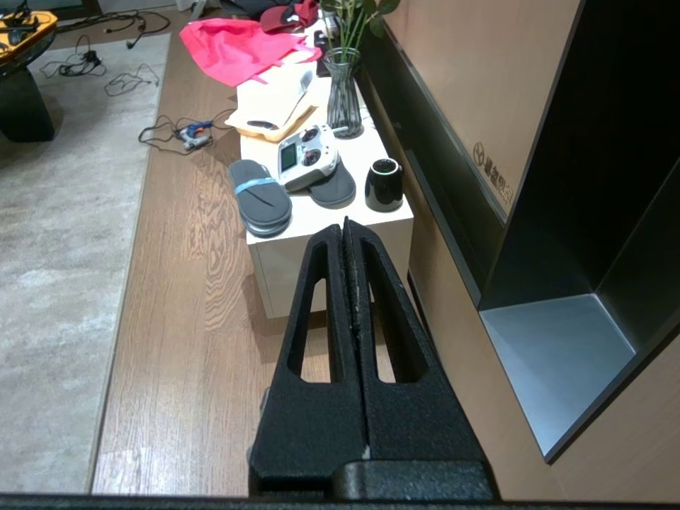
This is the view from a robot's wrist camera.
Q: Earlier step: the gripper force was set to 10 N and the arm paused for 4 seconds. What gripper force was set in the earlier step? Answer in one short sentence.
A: The gripper force was set to 10 N.
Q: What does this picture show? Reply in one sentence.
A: A black gripper points towards a low white cabinet holding slippers, a handheld controller, a dark mug, a glass vase with a plant and a bright pink cloth-like item, with a wood-look floor and cables to the left.
Q: What's the depth to the floor at pixel 191,298?
A: 1.39 metres
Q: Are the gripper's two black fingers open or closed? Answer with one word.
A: Closed
Q: depth from camera for the surface at 97,132
A: 2.02 metres
Q: What is the distance between the surface at 47,265 and the floor at pixel 191,298, measured point to point?
A: 0.56 metres
Q: Compare the depth of the surface at 47,265 and the surface at 194,358; which is closer to the camera?
A: the surface at 194,358
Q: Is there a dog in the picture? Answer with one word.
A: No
